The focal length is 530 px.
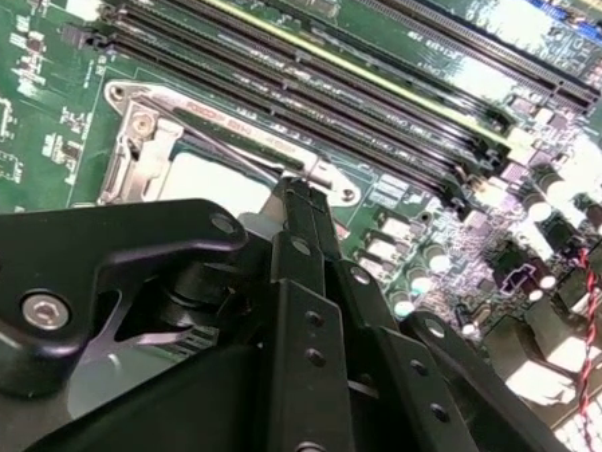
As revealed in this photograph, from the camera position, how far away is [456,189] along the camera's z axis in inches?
7.92

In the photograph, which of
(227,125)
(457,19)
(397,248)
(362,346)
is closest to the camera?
(362,346)

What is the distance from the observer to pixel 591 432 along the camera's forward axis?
20.9 cm

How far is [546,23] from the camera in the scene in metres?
0.179

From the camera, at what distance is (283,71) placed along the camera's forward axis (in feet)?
0.606

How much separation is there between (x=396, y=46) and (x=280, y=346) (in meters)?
0.132

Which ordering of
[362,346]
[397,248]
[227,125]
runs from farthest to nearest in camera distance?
[397,248] → [227,125] → [362,346]

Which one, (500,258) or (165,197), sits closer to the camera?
(165,197)

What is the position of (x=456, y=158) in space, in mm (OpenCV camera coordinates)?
(56, -24, 198)

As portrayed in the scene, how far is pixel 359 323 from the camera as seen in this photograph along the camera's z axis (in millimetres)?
109

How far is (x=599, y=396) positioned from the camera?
8.33 inches

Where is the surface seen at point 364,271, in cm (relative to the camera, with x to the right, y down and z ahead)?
(1.5, 1.1, 13.3)

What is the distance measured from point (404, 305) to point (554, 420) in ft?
0.253

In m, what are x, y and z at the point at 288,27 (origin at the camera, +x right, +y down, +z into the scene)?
(-0.004, -0.065, 0.177)

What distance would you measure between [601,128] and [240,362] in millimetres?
171

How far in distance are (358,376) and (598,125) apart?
0.488 feet

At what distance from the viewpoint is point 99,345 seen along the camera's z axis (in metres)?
0.096

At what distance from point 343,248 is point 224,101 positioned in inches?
3.05

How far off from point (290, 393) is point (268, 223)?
0.071m

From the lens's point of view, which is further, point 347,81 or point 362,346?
point 347,81

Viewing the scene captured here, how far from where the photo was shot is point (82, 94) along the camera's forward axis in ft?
0.622

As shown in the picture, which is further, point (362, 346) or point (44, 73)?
point (44, 73)

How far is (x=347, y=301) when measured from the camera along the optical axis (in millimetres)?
117
